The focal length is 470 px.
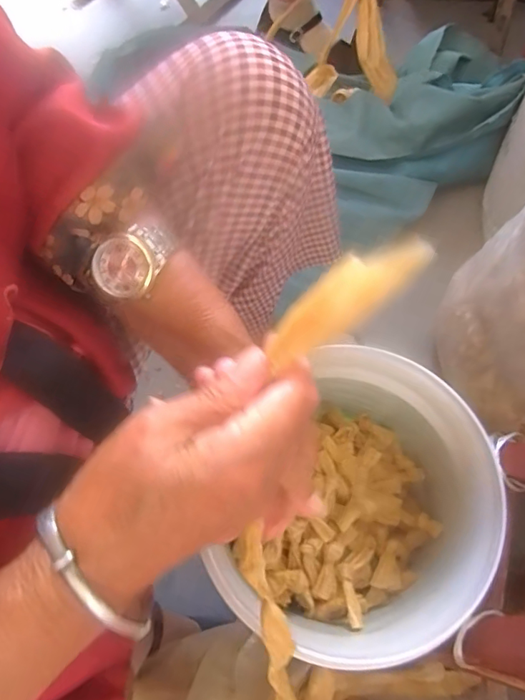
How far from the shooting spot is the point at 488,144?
780 mm

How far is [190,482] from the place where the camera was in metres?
0.171

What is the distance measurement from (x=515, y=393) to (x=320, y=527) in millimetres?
253

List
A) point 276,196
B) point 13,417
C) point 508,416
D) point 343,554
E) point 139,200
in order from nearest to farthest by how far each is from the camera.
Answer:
point 13,417
point 139,200
point 276,196
point 343,554
point 508,416

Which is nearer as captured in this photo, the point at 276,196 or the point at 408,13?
the point at 276,196

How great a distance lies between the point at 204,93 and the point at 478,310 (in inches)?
15.92

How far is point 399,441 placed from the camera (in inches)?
22.69

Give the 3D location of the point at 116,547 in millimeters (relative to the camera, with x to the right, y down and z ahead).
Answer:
(-52, 71, 171)

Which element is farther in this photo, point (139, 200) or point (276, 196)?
point (276, 196)

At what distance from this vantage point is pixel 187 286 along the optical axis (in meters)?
0.285

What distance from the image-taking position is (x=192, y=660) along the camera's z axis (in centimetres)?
48.2

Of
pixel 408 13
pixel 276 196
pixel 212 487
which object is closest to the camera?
pixel 212 487

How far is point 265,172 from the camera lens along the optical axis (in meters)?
0.322

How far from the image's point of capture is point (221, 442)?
7.01 inches

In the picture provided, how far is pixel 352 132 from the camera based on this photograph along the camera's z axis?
2.648 ft

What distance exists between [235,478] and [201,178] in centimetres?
21.9

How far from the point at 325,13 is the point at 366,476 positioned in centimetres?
82.8

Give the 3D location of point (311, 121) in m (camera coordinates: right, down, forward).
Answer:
(0.033, -0.155, 0.321)

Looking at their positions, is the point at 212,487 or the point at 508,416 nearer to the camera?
the point at 212,487

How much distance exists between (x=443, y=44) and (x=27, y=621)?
3.198 feet

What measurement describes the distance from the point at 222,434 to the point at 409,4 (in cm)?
123.5

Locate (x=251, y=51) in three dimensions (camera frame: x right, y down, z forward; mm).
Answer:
(-7, -188, 299)

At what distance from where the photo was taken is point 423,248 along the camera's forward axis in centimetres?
16.6
